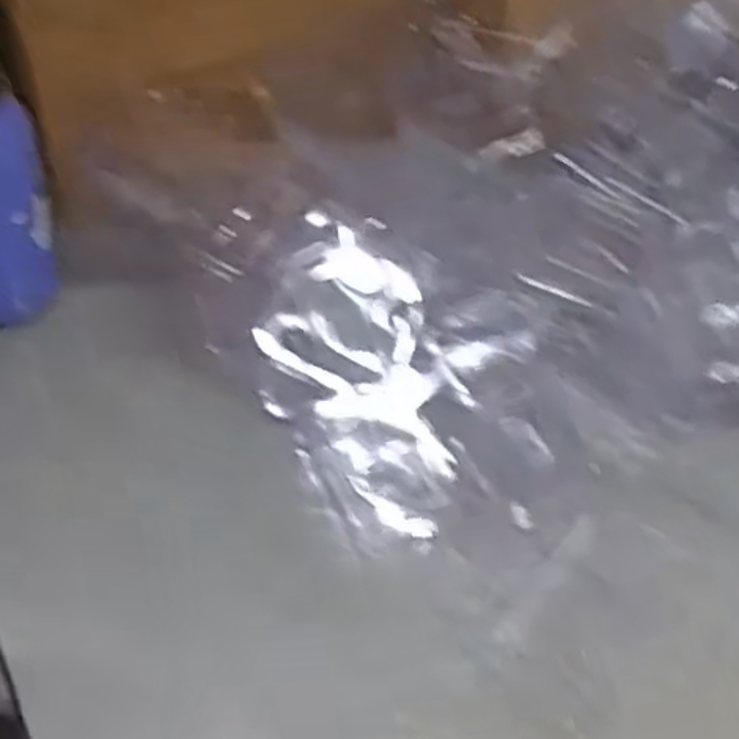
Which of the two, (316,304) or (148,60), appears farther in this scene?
(148,60)

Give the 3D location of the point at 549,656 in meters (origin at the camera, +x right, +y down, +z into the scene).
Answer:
(0.078, 0.124, 0.469)

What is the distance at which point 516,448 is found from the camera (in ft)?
1.712

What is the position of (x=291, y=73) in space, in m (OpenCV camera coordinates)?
(-0.050, -0.189, 0.683)

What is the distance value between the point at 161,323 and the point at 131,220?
0.291ft

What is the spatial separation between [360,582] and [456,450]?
82 millimetres

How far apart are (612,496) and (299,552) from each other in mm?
149

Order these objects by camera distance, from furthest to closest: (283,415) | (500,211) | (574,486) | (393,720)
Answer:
(500,211)
(283,415)
(574,486)
(393,720)

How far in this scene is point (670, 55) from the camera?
2.258 ft

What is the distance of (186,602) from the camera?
49.3 cm

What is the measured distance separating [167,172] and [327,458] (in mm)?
245

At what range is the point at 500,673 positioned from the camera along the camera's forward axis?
18.35 inches

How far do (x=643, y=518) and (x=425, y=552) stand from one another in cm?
10.2

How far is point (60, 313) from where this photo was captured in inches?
24.53

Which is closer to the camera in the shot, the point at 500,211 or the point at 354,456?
the point at 354,456

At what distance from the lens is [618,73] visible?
0.683 meters

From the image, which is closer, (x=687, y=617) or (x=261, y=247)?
(x=687, y=617)

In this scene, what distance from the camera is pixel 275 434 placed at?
1.837 ft

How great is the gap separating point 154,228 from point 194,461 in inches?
6.85

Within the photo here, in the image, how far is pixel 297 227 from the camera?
564 mm

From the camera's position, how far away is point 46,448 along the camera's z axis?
0.561m

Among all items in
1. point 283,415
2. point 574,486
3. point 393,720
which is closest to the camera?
point 393,720

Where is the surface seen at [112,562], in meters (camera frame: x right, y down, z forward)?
(-0.124, 0.093, 0.517)
